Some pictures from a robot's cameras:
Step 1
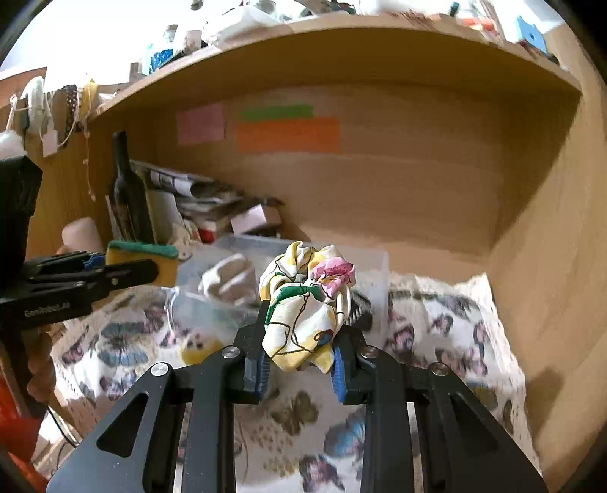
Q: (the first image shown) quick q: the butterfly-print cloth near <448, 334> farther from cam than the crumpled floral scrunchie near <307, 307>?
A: yep
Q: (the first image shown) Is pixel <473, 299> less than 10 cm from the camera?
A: nope
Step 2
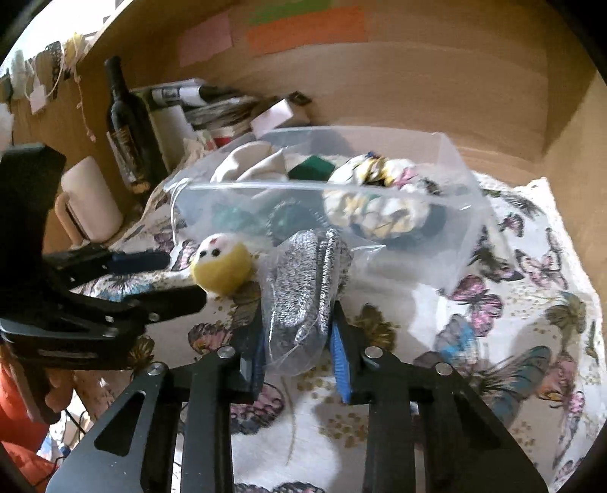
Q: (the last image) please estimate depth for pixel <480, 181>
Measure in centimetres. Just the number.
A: 22.7
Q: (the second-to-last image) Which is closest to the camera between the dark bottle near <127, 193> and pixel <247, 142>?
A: dark bottle near <127, 193>
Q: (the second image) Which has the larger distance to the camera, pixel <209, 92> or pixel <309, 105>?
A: pixel <309, 105>
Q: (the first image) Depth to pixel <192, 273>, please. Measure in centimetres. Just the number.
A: 30.4
